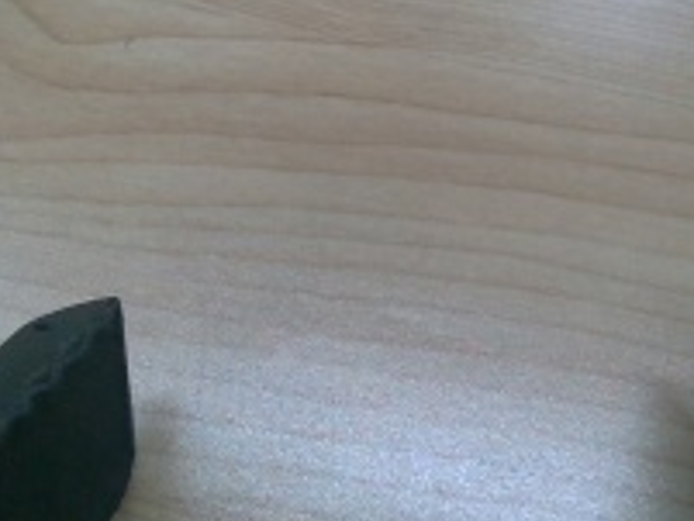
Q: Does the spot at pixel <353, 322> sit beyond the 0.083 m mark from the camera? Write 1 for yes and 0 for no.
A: 1
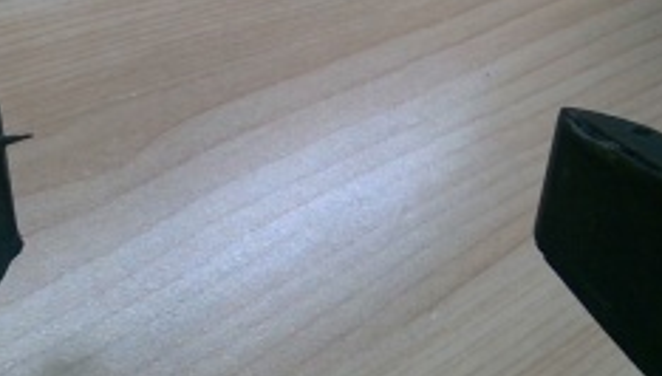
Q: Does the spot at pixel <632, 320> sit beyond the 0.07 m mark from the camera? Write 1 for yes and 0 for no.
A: 1
